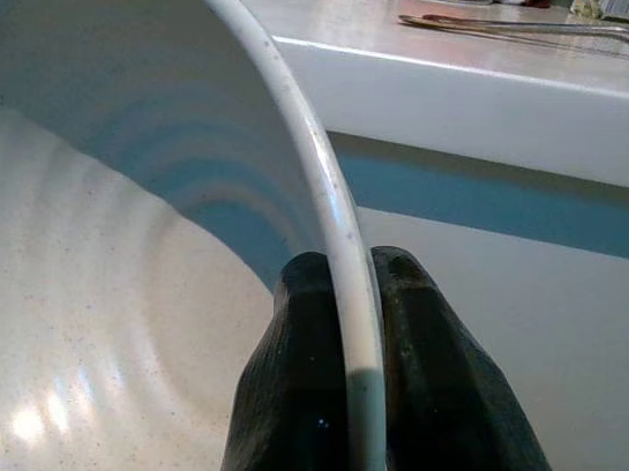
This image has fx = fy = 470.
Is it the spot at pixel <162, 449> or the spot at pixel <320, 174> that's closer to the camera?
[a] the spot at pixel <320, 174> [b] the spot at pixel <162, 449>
[a] the spot at pixel <320, 174>
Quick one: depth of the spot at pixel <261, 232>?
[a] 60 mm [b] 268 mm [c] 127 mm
[c] 127 mm
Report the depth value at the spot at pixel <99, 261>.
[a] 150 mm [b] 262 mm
[a] 150 mm
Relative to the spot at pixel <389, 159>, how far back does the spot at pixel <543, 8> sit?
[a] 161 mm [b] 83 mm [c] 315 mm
[c] 315 mm
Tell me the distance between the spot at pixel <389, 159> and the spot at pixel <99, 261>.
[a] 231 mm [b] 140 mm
[b] 140 mm
